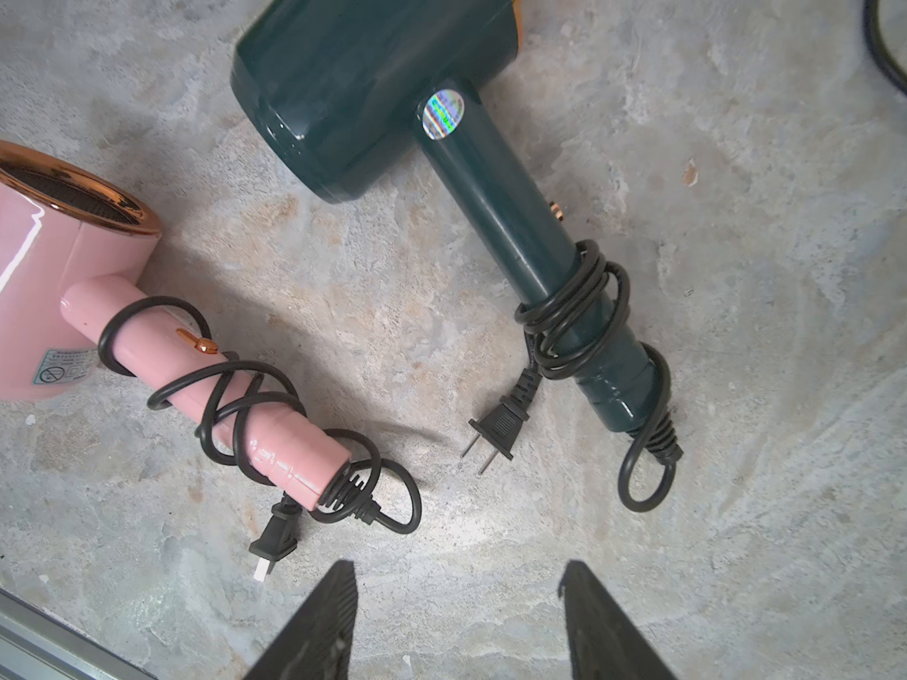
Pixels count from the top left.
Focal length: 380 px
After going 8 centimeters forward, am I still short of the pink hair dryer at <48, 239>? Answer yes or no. Yes.
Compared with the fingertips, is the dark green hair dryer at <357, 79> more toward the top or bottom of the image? Top.
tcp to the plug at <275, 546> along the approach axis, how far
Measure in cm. About 9.0 centimeters.
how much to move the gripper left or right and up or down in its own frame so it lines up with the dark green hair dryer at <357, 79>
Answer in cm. Left 4.1 centimeters, then up 11.4 centimeters.
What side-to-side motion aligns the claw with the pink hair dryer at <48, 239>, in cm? Left 19.8 centimeters.
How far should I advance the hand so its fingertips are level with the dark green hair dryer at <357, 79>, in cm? About 11.9 centimeters.
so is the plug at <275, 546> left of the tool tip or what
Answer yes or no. Yes.
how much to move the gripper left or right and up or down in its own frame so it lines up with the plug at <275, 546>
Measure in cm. Left 10.7 centimeters, then down 10.1 centimeters.
